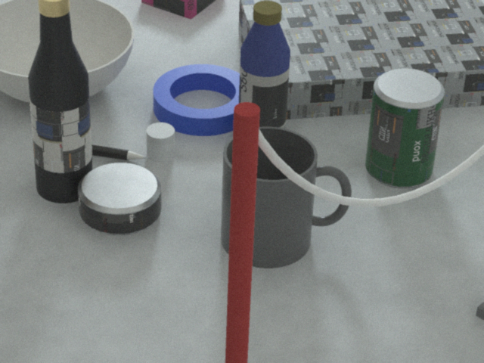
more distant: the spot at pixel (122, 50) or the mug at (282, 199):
the spot at pixel (122, 50)
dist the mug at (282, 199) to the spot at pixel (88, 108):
0.7 feet
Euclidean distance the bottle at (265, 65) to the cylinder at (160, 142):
0.5 feet
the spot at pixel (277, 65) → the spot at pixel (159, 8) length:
1.2 feet
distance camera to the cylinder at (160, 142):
4.7 feet
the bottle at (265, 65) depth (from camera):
4.6 feet
